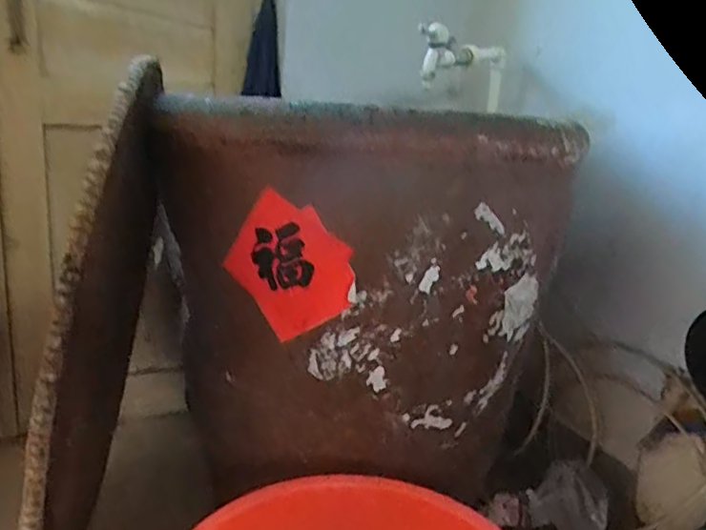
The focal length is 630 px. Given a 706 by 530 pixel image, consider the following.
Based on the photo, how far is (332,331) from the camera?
0.725 meters

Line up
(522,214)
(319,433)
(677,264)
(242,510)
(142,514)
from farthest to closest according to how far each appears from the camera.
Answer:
(142,514)
(677,264)
(319,433)
(522,214)
(242,510)

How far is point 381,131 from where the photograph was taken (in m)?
0.641

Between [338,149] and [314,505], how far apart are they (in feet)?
1.230

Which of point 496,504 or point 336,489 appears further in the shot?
point 496,504

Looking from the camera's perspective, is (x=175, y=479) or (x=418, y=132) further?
(x=175, y=479)

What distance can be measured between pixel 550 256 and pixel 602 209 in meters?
0.290

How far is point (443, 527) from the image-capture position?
641 mm

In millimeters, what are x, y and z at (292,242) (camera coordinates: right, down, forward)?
(-67, -25, 697)

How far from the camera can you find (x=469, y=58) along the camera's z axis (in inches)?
40.95

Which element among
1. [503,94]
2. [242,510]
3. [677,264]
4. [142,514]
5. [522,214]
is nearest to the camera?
[242,510]

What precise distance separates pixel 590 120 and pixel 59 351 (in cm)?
81.6

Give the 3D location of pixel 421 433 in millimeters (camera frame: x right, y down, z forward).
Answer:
(87, 214, 802)

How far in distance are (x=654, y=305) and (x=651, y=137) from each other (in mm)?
252

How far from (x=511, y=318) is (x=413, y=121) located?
0.973 ft

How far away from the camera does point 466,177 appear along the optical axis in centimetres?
67.0

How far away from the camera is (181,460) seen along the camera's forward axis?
1.129m

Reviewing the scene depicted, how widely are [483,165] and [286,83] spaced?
0.717m

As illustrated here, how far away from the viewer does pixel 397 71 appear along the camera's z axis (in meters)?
1.474

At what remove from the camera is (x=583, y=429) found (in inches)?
42.70

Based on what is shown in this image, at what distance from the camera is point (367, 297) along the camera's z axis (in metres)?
0.703

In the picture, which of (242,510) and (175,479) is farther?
(175,479)

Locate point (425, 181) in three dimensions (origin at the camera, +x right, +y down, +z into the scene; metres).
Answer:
(0.076, -0.087, 0.660)
